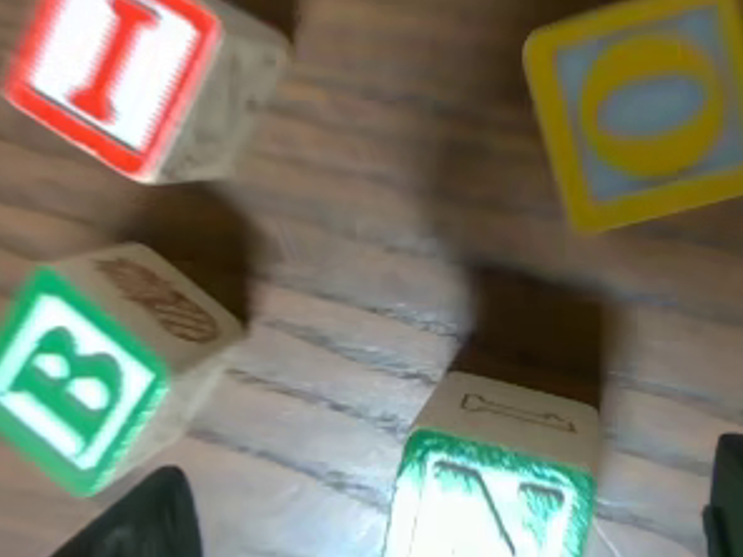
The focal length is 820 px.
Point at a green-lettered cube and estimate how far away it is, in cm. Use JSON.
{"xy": [495, 495], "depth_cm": 12.2}
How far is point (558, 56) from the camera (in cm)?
11.5
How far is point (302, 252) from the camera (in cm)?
15.7
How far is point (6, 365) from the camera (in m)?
0.137
